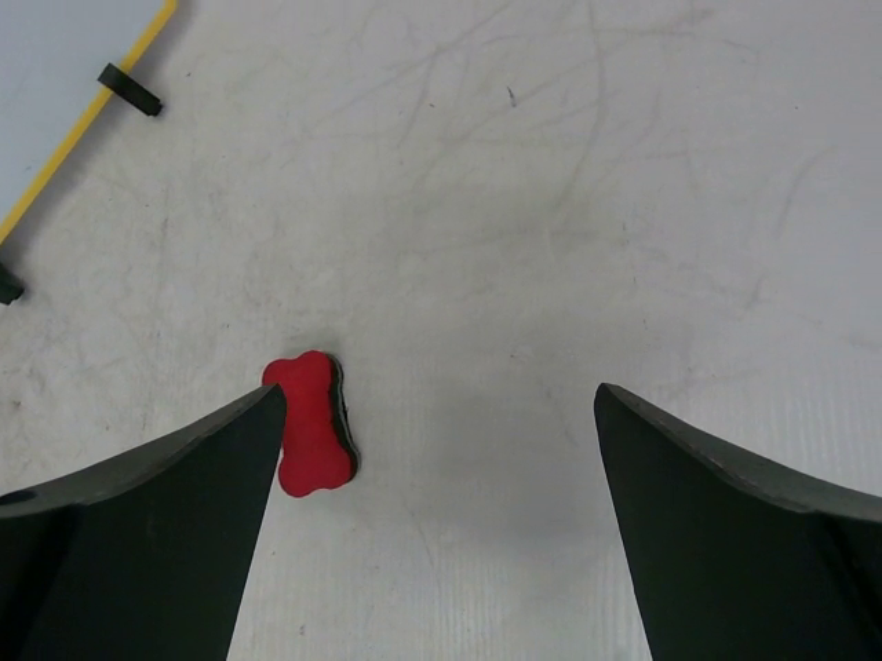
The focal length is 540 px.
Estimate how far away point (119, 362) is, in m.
0.321
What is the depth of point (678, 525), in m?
0.099
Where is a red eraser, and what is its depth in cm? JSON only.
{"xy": [320, 455], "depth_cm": 26.5}
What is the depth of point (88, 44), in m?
0.300
